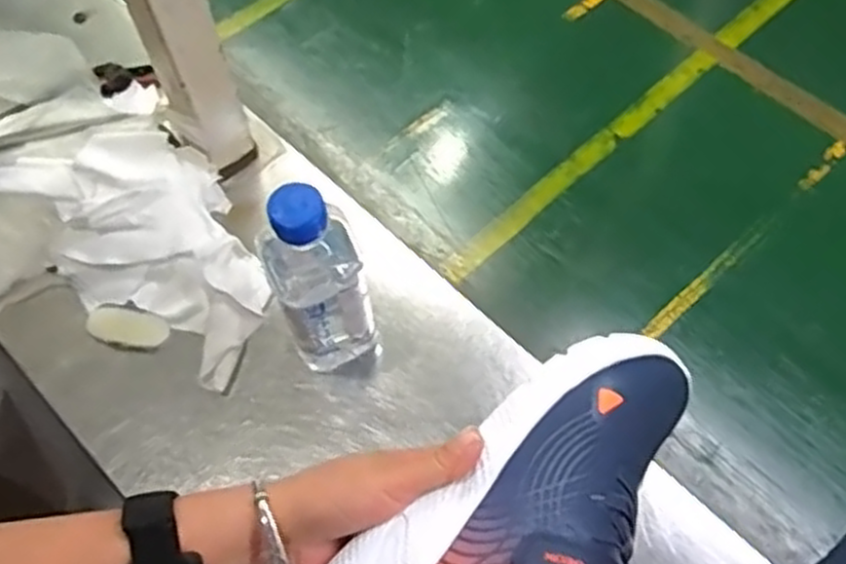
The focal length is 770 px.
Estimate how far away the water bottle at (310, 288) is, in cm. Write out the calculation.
Edges: (284, 184), (347, 366)
Real size: about 12.5 cm
Apparent size = sqrt((347 - 284)^2 + (366 - 184)^2) = 193 px
Distance from the camera = focal length * real size / apparent size = 770 * 12.5 / 193 = 49.9 cm
